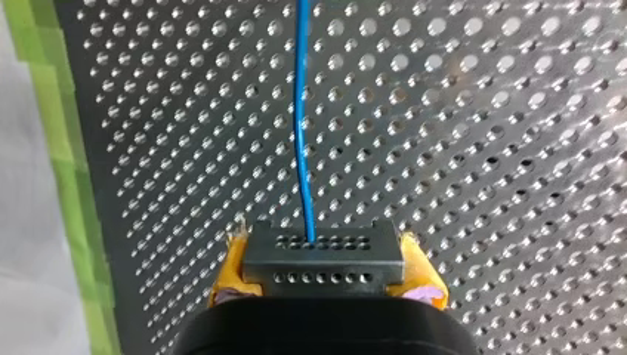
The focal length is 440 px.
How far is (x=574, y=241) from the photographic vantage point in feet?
0.937

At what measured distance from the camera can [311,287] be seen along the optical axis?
0.368 ft

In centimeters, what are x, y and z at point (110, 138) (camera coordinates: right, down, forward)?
(-16.6, -4.2, 36.3)

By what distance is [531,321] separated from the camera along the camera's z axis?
318 millimetres

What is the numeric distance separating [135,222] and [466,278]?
0.279m

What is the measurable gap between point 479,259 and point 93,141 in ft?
1.034

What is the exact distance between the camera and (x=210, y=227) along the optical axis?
14.56 inches

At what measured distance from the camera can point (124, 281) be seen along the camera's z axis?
42.9 cm

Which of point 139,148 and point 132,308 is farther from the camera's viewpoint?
point 132,308

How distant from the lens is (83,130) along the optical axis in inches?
14.47

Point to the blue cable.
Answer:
(297,124)

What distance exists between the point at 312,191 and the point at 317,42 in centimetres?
10.5

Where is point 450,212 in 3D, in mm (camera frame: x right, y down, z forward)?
(92, 15, 303)

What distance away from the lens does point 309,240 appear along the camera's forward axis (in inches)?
4.66

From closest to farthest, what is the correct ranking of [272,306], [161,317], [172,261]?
1. [272,306]
2. [172,261]
3. [161,317]

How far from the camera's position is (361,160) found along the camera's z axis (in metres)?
0.306

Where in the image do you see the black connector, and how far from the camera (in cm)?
(323, 261), 11.1 cm

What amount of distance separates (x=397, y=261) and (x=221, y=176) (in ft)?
0.836

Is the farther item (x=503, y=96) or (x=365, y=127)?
(x=365, y=127)
